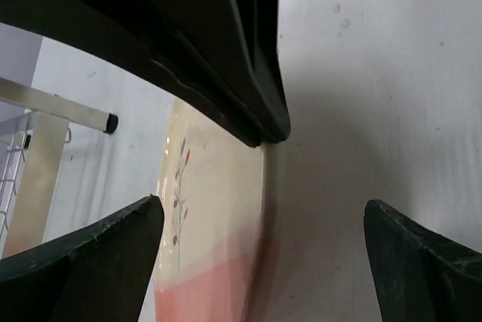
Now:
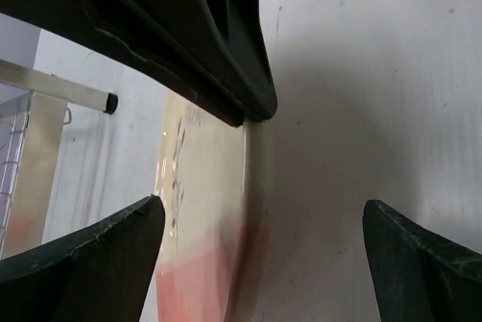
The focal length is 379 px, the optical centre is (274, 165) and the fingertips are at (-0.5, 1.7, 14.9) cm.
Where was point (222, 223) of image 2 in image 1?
[231, 238]
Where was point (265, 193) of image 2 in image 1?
[278, 209]
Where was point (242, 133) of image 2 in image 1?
[259, 153]
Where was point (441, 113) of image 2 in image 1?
[434, 136]
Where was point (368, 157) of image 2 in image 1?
[367, 175]
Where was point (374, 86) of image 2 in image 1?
[372, 110]
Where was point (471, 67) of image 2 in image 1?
[461, 95]
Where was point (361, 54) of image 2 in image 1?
[359, 80]
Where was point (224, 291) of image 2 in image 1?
[237, 301]
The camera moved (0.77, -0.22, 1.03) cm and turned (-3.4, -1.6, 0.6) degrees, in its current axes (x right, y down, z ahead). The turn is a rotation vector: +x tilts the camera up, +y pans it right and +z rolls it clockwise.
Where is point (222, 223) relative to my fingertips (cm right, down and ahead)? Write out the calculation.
In image 1: (231, 238)
Lens distortion: small
Without the rotation = (231, 238) rotated by (3.4, 1.6, -0.6) degrees = (243, 215)
Parallax in x = 243 - 222 = 21 px
Pixels from centre = 243 - 274 = -31 px
Depth = (focal length × move right - pixels from centre × move ahead) / parallax = (379 × 0.77 - (-31) × 1.03) / 21 = (291.83 - (-31.93)) / 21 = 323.76 / 21 = 15.4 cm
Right of the camera = (x - centre x) × depth / focal length = (222 - 274) × 15.4 / 379 = -2.1 cm
Down from the camera = (y - centre y) × depth / focal length = (223 - 165) × 15.4 / 379 = 2.4 cm
Offset = (right, down, depth) - fingertips = (-2.1, 2.4, 15.4) - (-0.5, 1.7, 14.9) = (-1.6, 0.7, 0.5) cm
Is that point where the fingertips would close? yes
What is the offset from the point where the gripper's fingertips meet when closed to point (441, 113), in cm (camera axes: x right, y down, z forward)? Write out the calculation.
In image 1: (434, 136)
Lens distortion: small
Without the rotation = (434, 136) rotated by (3.4, 1.6, -0.6) degrees = (447, 111)
Parallax in x = 447 - 441 = 6 px, too small to triangulate
Estimated depth ≈ 18.1 cm
Right of the camera = (x - centre x) × depth / focal length = (441 - 274) × 18.1 / 379 = 8.0 cm
Down from the camera = (y - centre y) × depth / focal length = (113 - 165) × 18.1 / 379 = -2.5 cm
Offset = (right, down, depth) - fingertips = (8.0, -2.5, 18.1) - (-0.5, 1.7, 14.9) = (8.5, -4.2, 3.2) cm
Is that point where the fingertips would close? no
